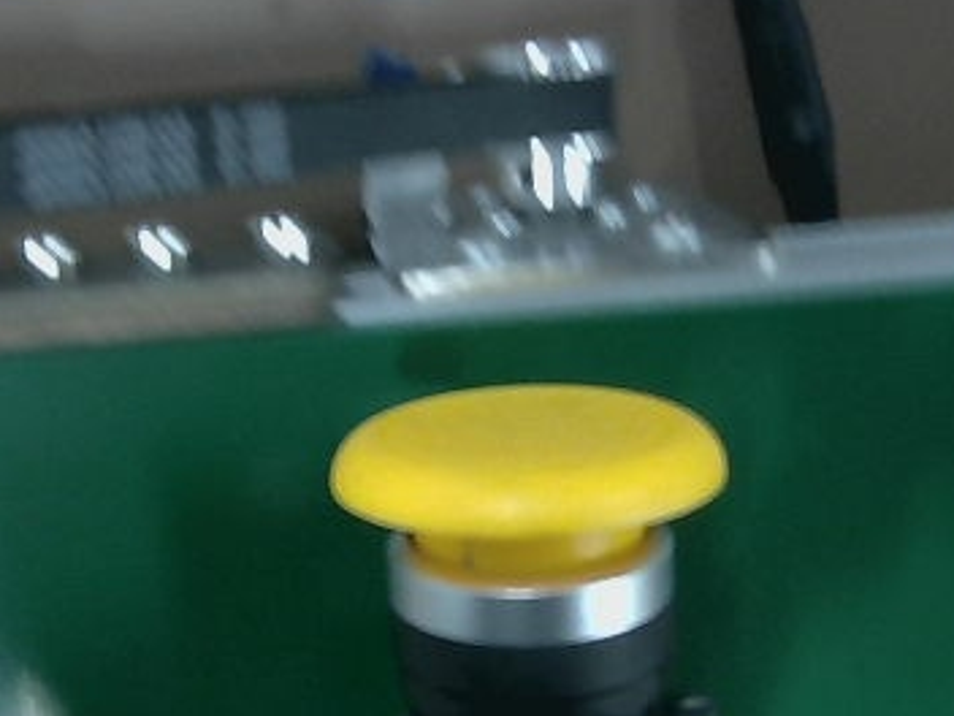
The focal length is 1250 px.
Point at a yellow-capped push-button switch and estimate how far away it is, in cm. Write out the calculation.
Location: (513, 481)
Edges: (332, 484), (722, 484)
Size in pixels = 722 - 332 = 390 px
True size ≈ 4.2 cm
Distance = focal length · true size / size in pixels = 1250 · 4.2 / 390 = 13.5 cm
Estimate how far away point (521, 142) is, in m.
0.156
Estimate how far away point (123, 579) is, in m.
0.169
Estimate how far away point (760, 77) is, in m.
0.201
